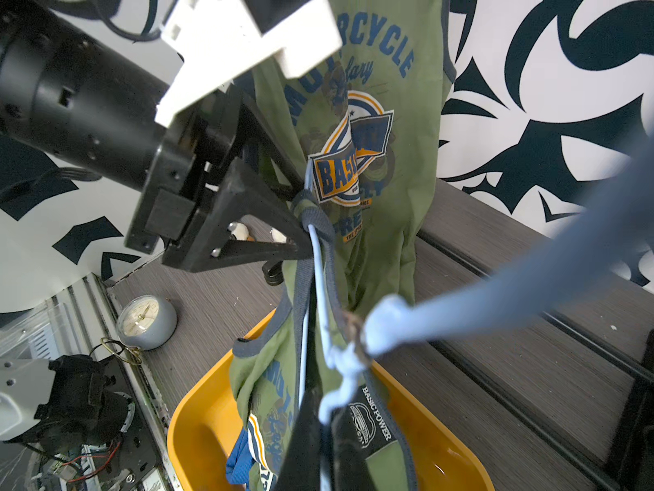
Tell me the distance from the viewpoint to the spot at pixel x=508, y=369. (in cm) Reply in plain English.
Close to 41.3 centimetres.
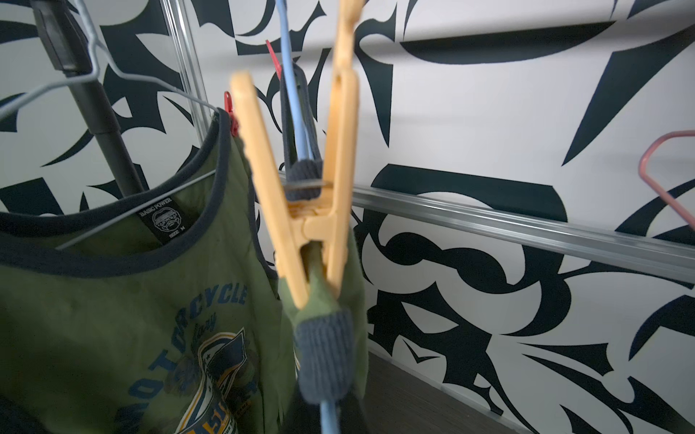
Tell me the distance from the viewpoint to the spot at pixel x=535, y=277. (in cm) Reply in plain English.
Close to 38.2 centimetres.
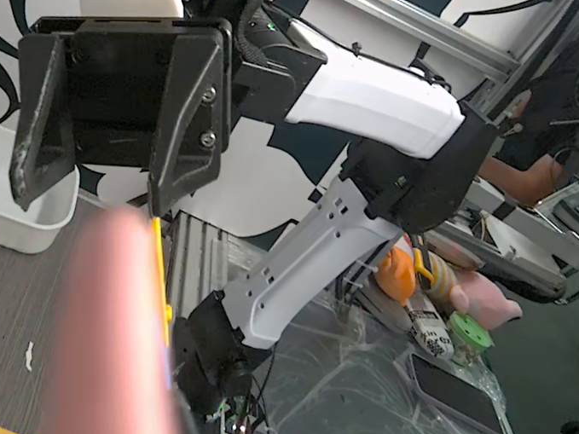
Tell me the distance from the viewpoint to the spot at pixel x=373, y=123. (in cm) Reply in plain English.
Close to 50.1 centimetres.
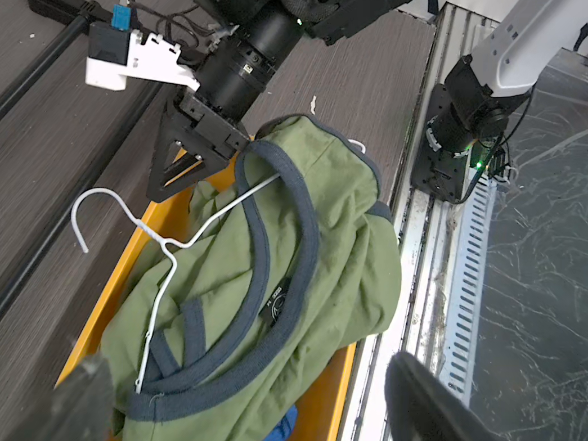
Tell me the distance from the viewpoint to the spot at pixel x=572, y=235. (in cm) Reply in plain English.
Close to 60.5 centimetres.
